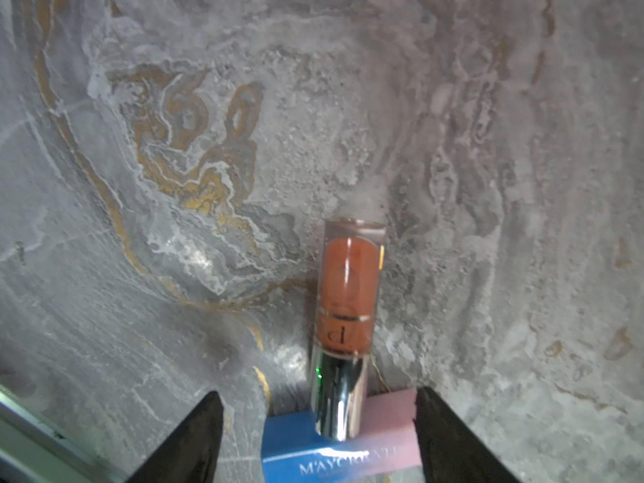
Compute the distance along the gripper's forward axis from the finger tips to the lipstick at (351,296). (Unit: cm)
=> 1.1
The gripper needs to line up with the lipstick at (351,296); what side-to-side move does that take? (Unit: cm)
=> right 1.1
